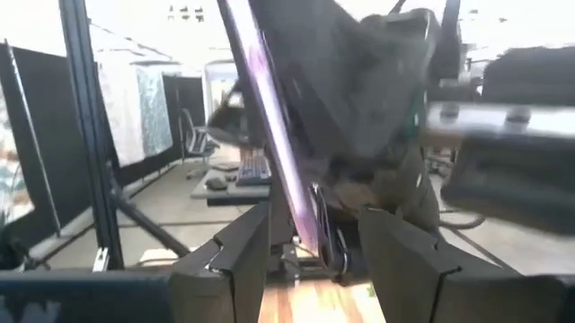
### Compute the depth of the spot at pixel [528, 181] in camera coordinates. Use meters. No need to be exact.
0.10 m

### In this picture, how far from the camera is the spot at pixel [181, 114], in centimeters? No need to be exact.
469 cm

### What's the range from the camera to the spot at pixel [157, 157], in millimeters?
4455 mm

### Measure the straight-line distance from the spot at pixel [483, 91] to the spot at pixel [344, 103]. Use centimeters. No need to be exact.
6 cm

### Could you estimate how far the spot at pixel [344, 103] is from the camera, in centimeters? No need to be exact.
11 cm

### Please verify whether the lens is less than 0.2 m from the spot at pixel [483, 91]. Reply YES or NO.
YES

